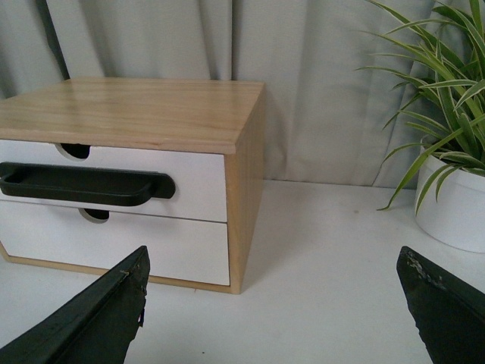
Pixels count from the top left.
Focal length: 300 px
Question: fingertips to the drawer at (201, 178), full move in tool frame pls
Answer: left 4.9 centimetres, down 7.2 centimetres, forward 18.2 centimetres

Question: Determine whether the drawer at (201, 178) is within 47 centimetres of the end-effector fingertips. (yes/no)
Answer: yes

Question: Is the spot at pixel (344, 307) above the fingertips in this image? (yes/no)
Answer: no

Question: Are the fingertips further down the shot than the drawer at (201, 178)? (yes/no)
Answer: yes

